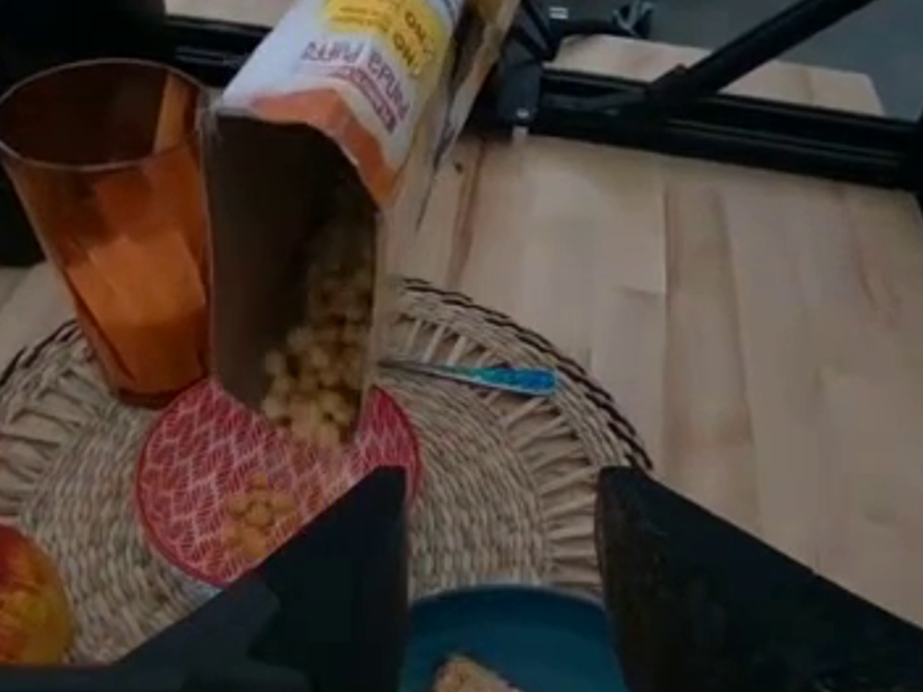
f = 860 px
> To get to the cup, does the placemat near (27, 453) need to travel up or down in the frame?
up
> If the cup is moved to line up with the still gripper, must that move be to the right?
yes
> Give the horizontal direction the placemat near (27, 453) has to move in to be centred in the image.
right
